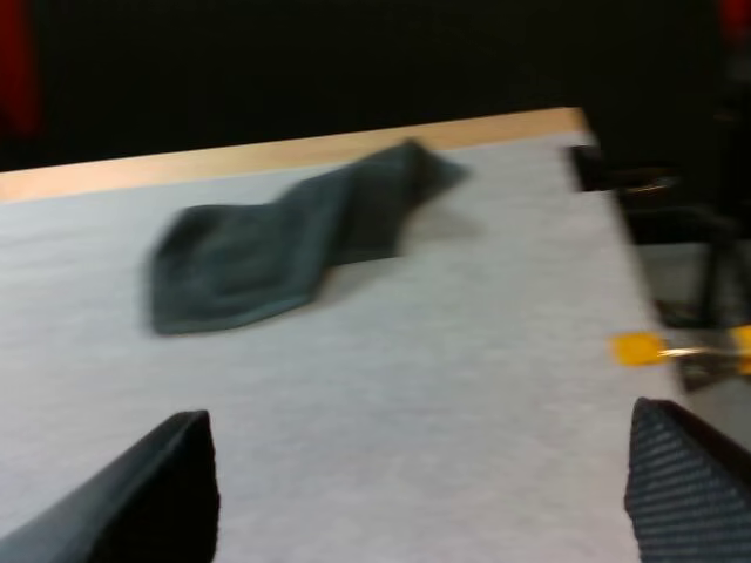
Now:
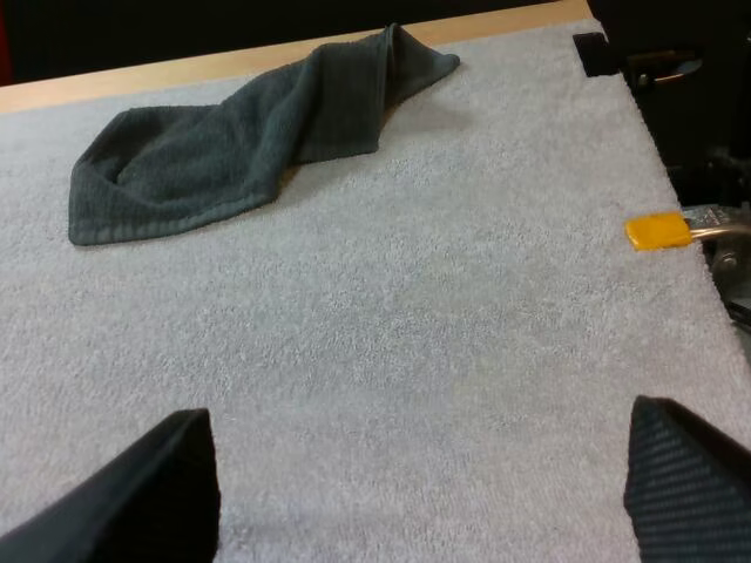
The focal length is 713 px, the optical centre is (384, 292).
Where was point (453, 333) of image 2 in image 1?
[469, 434]
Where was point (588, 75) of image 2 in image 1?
[578, 191]
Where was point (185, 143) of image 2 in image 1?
[238, 244]
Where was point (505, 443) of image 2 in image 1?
[512, 534]
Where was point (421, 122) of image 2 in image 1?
[437, 228]
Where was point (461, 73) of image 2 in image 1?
[468, 181]
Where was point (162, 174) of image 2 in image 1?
[218, 271]
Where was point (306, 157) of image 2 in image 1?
[341, 259]
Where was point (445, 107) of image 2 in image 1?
[456, 215]
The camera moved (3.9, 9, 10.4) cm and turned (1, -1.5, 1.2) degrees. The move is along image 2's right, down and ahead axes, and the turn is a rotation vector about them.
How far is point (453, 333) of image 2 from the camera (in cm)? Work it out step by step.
Same point in image 1: (469, 434)
Lens distortion: small
Without the rotation = (469, 434) rotated by (-1, 1.5, -1.2) degrees = (491, 445)
Parallax in y = 445 - 333 = 112 px
Pixels from centre = 445 - 292 = 153 px
Depth = (focal length · move down - pixels from centre · move ahead) / parallax = (713 · 9 - 153 · 10.4) / 112 = (6417 - 1591.2) / 112 = 4825.8 / 112 = 43.1 cm
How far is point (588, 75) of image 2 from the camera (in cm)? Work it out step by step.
Same point in image 1: (578, 191)
Lens distortion: small
Without the rotation = (578, 191) rotated by (-1, 1.5, -1.2) degrees = (596, 199)
Parallax in y = 199 - 75 = 124 px
Pixels from centre = 199 - 292 = -93 px
Depth = (focal length · move down - pixels from centre · move ahead) / parallax = (713 · 9 - (-93) · 10.4) / 124 = (6417 - (-967.2)) / 124 = 7384.2 / 124 = 59.5 cm
